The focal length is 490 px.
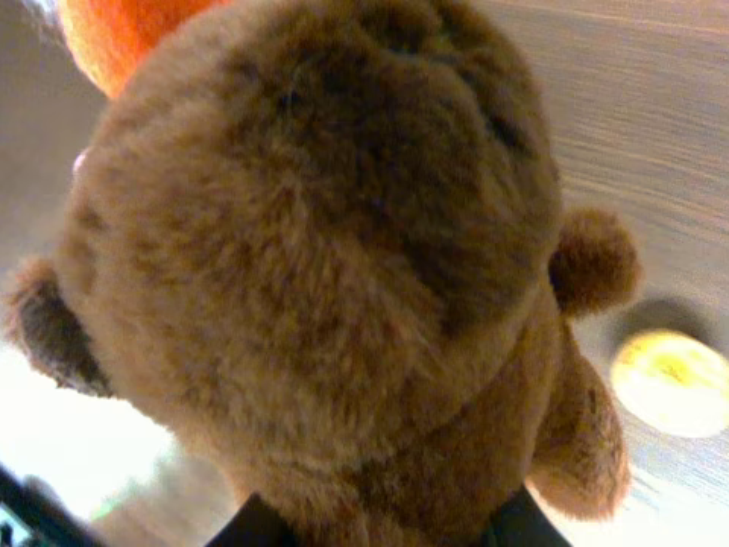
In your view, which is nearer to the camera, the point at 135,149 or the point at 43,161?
the point at 135,149

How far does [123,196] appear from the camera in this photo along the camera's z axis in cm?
6.8

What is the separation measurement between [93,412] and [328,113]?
0.558 m

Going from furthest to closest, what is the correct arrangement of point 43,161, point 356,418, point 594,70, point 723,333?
point 43,161 → point 594,70 → point 723,333 → point 356,418

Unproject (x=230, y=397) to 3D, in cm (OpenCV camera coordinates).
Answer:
(-1.8, 1.6, 6.5)

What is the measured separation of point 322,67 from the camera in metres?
0.066

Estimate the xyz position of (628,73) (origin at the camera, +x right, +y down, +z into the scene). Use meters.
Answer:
(0.156, -0.118, 0.286)

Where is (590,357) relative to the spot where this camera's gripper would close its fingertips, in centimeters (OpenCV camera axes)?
(13.8, 1.8, 20.6)

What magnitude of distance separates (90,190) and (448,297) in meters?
0.053

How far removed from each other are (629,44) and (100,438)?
0.576 m

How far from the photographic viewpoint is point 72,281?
75 millimetres

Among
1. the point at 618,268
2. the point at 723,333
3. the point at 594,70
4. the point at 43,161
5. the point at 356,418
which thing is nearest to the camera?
the point at 356,418

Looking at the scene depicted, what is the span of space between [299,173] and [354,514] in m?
0.045

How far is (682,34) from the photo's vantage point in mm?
273

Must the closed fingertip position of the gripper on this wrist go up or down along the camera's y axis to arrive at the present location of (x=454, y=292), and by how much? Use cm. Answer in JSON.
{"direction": "up", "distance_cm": 3.2}

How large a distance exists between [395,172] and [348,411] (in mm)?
31

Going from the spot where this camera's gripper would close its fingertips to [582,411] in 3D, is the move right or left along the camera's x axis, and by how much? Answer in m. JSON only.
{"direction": "right", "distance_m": 0.041}

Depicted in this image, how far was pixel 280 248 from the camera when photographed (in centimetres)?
6.4

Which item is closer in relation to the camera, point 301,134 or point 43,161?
point 301,134

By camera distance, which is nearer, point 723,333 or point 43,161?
point 723,333

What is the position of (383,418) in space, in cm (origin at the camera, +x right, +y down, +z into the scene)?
(0.2, 1.9, 6.4)

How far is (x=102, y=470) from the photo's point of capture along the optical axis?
20.38 inches

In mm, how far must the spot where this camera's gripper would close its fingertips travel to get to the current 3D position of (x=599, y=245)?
60

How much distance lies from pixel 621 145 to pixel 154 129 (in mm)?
292

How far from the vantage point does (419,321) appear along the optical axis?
64 mm

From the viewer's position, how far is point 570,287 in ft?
0.320

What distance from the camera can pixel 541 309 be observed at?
7.6 cm
